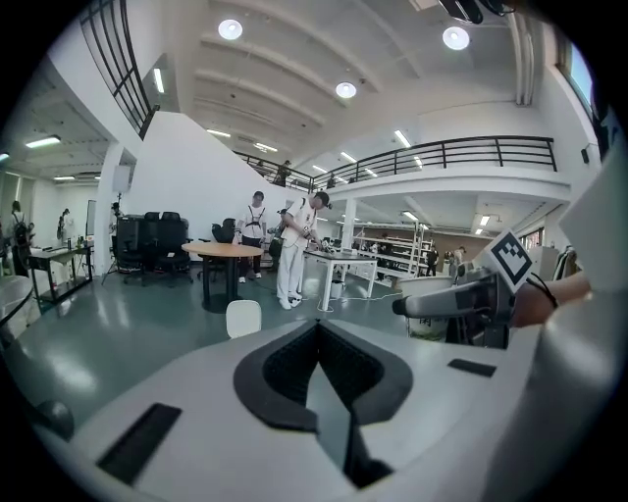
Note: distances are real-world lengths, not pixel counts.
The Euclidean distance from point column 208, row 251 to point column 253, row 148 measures 25.5 feet.
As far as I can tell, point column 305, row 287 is 8.9 feet from the camera.
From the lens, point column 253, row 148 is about 21.3 feet away.
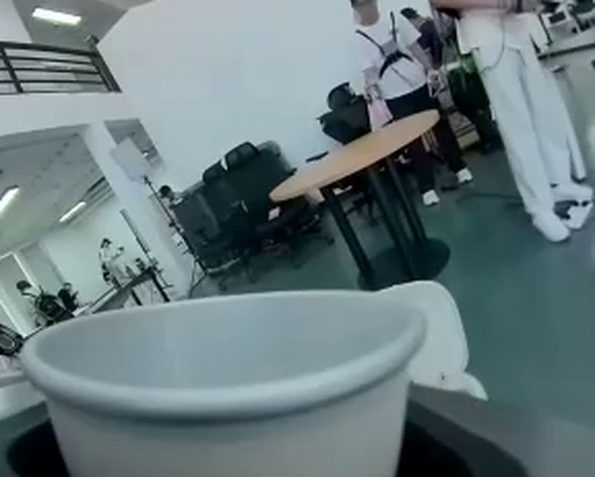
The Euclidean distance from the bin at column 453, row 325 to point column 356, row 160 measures 3.0 feet.
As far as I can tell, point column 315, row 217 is 10.4 feet from the camera.
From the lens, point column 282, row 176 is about 9.5 feet away.
